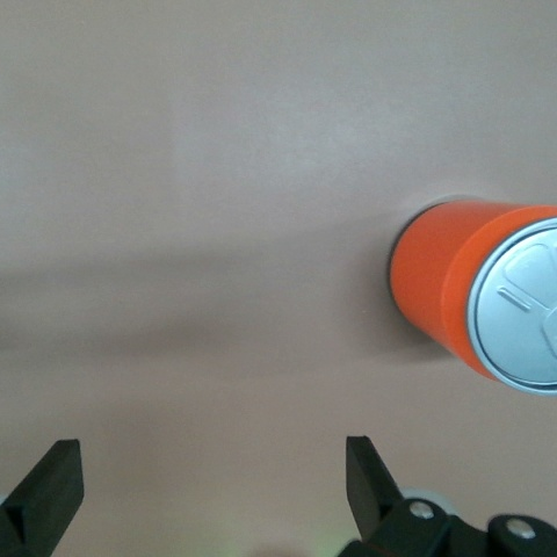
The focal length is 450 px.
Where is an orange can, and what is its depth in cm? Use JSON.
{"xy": [503, 281], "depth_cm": 39.4}
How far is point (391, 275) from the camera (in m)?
0.582
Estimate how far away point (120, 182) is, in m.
0.580
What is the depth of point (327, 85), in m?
0.552
